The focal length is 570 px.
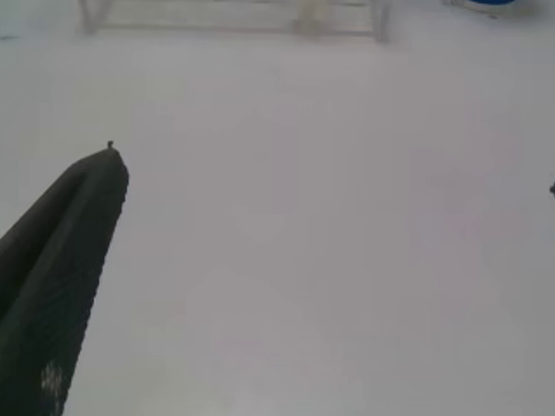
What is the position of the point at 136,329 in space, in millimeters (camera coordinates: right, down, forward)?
(-64, 55, 259)

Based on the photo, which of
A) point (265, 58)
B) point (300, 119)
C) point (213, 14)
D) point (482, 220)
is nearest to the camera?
point (482, 220)

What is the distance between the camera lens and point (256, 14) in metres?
0.453

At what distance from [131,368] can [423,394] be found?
125 mm

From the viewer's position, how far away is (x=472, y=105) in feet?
1.241

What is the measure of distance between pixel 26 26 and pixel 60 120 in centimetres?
13.7

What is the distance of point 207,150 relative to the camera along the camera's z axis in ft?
1.130

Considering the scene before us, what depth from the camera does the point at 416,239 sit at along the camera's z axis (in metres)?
0.295

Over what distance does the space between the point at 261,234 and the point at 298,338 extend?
0.064 meters

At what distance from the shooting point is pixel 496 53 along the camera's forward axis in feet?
1.400

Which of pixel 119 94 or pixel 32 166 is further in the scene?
pixel 119 94

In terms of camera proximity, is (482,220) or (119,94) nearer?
(482,220)

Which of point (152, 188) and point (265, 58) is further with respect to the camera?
point (265, 58)

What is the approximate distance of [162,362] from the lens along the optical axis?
24.7 cm

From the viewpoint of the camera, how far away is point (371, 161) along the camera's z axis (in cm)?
33.7

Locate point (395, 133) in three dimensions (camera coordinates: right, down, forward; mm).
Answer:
(75, -48, 356)

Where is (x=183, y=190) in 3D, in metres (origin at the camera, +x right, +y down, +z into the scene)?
(-0.053, -0.010, 0.320)

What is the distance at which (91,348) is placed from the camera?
25.2cm

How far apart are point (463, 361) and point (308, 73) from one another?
0.233 meters

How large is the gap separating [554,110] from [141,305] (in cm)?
29.6

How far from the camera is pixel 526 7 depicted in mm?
483

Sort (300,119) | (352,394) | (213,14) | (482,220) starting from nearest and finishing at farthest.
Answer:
(352,394)
(482,220)
(300,119)
(213,14)

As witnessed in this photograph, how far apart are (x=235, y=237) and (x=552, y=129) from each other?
0.220 m
